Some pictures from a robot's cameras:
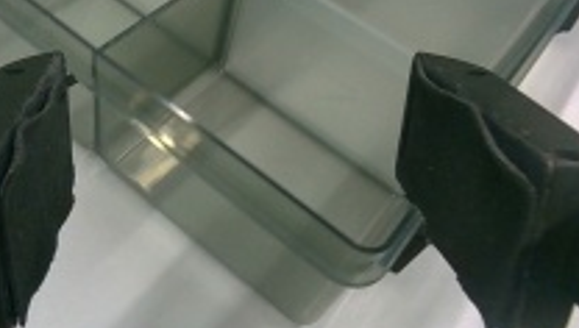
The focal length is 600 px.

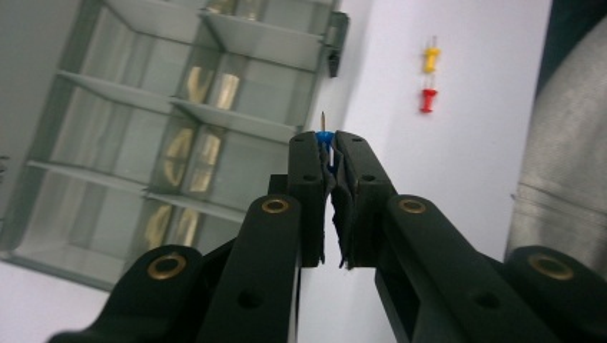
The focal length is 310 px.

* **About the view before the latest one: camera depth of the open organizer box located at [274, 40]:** 15 centimeters.
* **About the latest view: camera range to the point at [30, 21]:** 20 centimeters.
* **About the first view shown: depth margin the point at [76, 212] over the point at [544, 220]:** 6 centimeters.
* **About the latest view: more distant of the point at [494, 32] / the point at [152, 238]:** The point at [494, 32].
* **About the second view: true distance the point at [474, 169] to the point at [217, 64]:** 17 centimeters.
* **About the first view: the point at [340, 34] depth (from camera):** 14 centimeters.
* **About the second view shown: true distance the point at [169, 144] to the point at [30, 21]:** 15 centimeters.
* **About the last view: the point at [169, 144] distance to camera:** 16 centimeters.
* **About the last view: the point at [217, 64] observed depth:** 19 centimeters.
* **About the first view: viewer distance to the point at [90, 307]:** 13 centimeters.
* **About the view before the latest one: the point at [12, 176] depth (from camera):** 7 centimeters.
